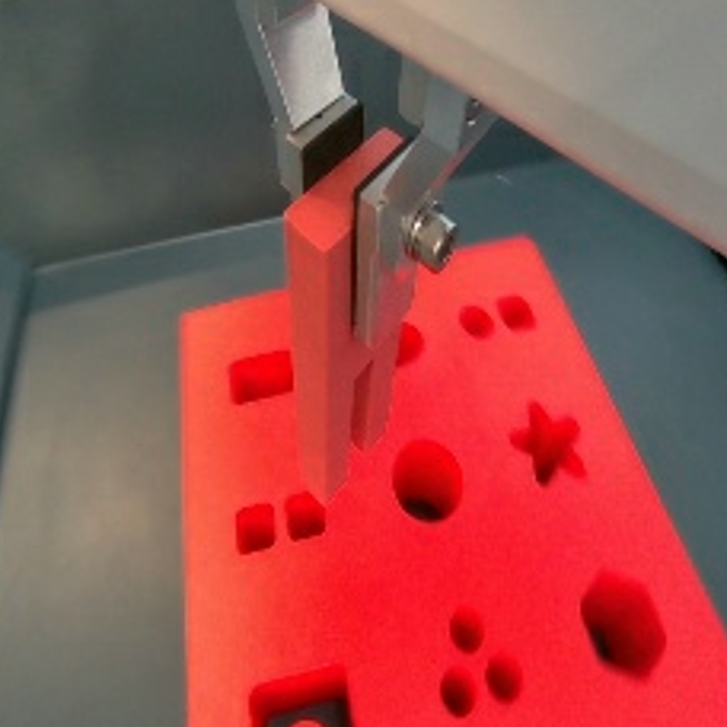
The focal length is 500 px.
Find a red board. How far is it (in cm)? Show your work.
Position in the image: (499, 597)
Endpoints: (188, 525), (669, 517)
Size in pixels = √((669 - 188)² + (525 - 517)²) = 481 px
Actual size ≈ 22.9 cm
Depth = focal length · actual size / size in pixels = 500 · 22.9 / 481 = 23.8 cm
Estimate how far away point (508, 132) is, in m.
0.417
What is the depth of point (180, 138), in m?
0.373
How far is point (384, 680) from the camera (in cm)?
20.6
